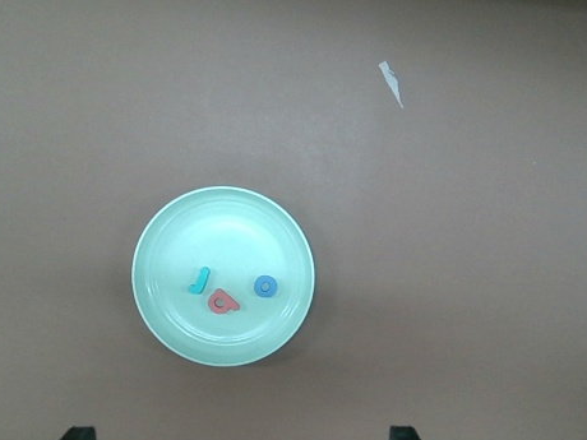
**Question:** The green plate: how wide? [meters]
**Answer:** Roughly 0.199 m

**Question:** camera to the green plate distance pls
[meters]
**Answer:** Roughly 0.557 m

